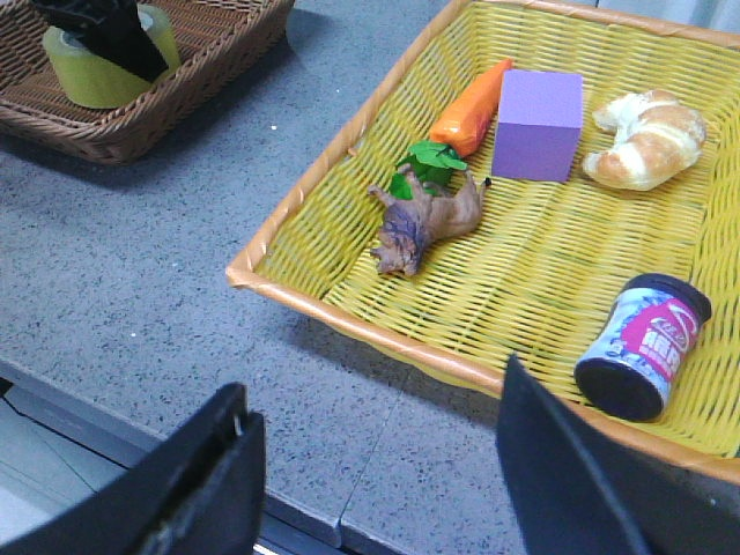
* **fingertip plane to the pink label:** 18.4 cm.
* **fingertips to the bread roll:** Right 21.3 cm; up 1.2 cm; forward 33.5 cm.
* **the purple cube left-right relation to gripper:** Right.
* **the pink label lateral offset:** Right 15.8 cm.
